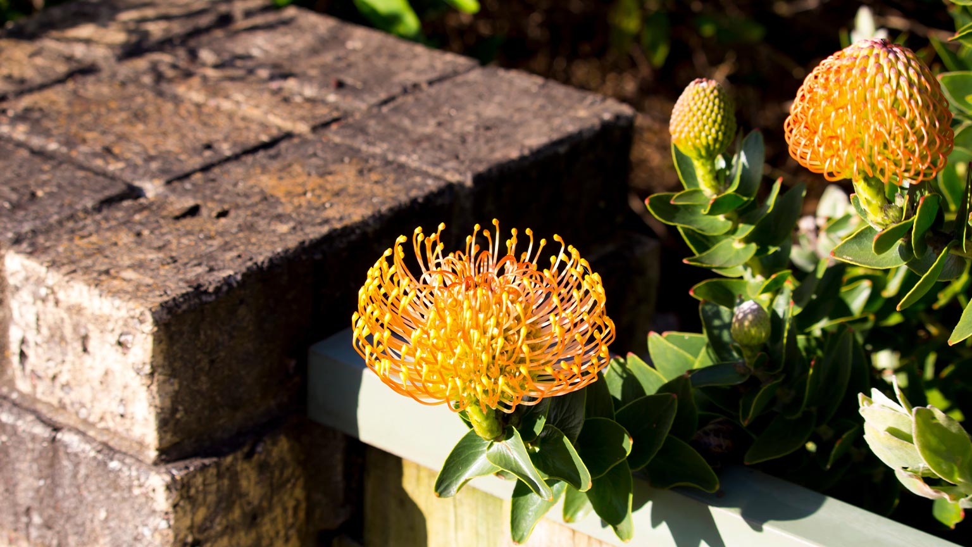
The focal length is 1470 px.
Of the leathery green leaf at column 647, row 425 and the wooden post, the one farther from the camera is the wooden post.
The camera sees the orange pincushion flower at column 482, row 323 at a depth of 53 centimetres.
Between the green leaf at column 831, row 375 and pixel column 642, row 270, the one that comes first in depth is the green leaf at column 831, row 375.
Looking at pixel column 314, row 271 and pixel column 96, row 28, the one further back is pixel column 96, row 28.
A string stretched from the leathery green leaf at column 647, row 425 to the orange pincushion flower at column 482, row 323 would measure 11 centimetres.
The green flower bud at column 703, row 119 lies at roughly 60 centimetres from the camera.
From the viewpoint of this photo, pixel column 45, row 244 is 69 centimetres away.
